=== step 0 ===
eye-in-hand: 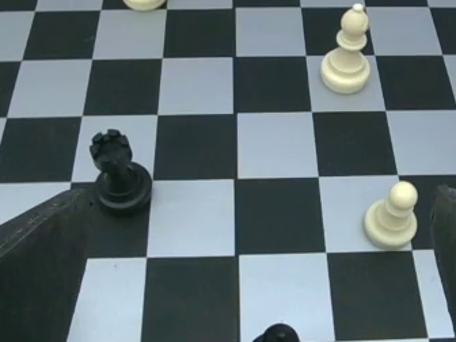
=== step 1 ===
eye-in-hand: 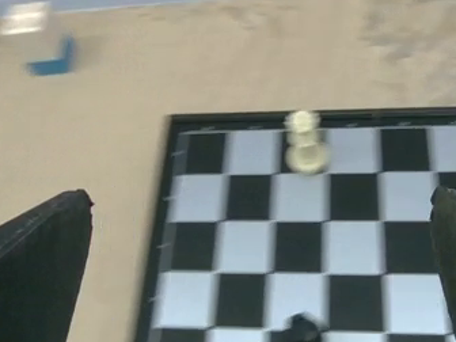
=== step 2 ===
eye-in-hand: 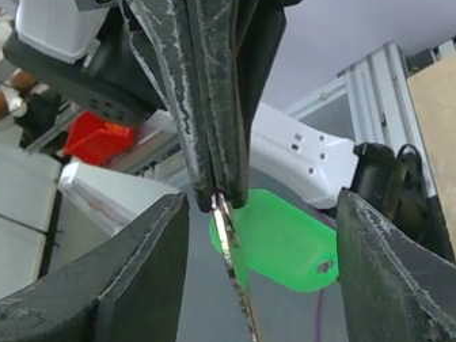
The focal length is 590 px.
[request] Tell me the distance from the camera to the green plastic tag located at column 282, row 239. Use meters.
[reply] 0.164 meters
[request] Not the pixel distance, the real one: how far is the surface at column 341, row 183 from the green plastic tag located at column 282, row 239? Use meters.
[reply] 0.400 meters
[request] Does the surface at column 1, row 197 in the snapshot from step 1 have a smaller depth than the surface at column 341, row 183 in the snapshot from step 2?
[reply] Yes
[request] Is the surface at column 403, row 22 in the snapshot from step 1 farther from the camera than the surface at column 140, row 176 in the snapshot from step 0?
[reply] Yes
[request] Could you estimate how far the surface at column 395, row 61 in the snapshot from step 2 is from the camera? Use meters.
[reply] 0.810 meters
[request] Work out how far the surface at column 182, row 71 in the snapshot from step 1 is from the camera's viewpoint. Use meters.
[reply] 0.498 meters
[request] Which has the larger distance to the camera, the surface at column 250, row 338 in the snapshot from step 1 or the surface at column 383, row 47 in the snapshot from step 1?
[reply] The surface at column 383, row 47 in the snapshot from step 1
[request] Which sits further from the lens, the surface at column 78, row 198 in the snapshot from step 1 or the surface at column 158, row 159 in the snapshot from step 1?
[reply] The surface at column 158, row 159 in the snapshot from step 1
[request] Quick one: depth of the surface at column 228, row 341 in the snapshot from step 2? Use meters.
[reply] 0.788 meters
